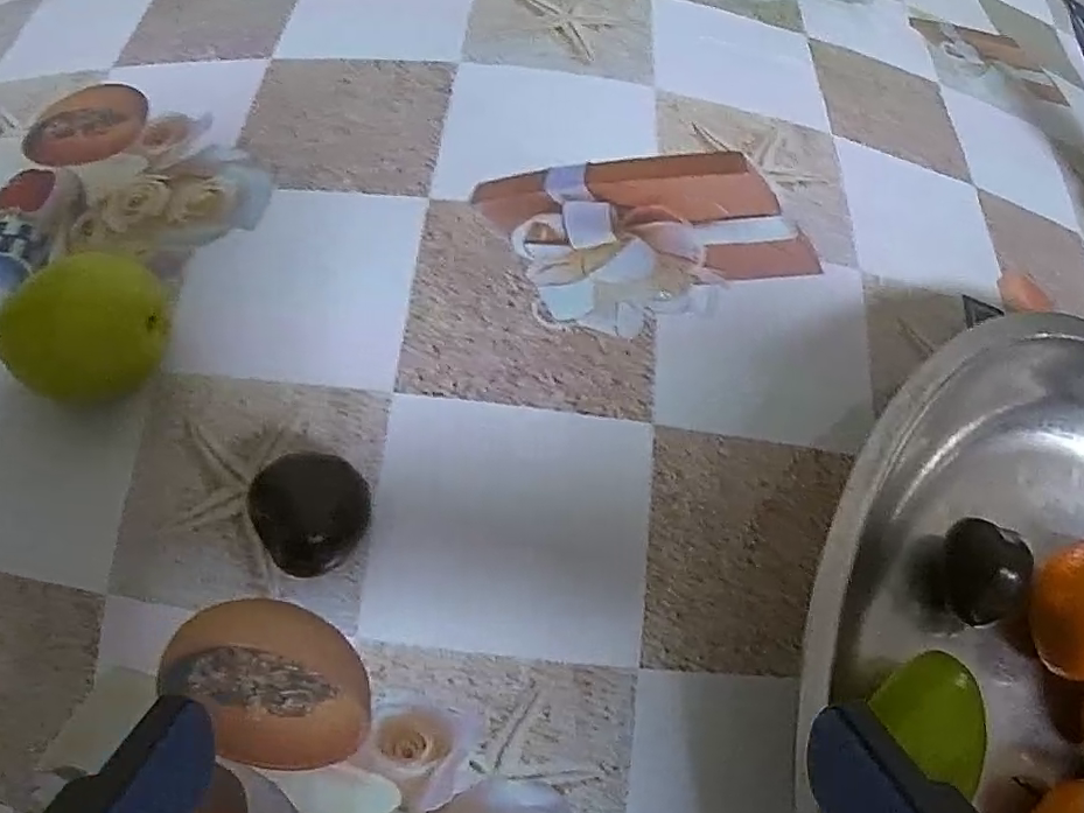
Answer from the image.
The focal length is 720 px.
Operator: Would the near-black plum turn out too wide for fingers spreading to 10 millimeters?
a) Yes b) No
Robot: a
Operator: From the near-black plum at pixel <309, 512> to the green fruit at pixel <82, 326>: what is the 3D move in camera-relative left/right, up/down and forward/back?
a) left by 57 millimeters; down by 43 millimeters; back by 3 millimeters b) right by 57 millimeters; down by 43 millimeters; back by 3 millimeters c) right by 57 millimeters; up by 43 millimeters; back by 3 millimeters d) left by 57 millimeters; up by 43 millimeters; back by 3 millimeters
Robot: d
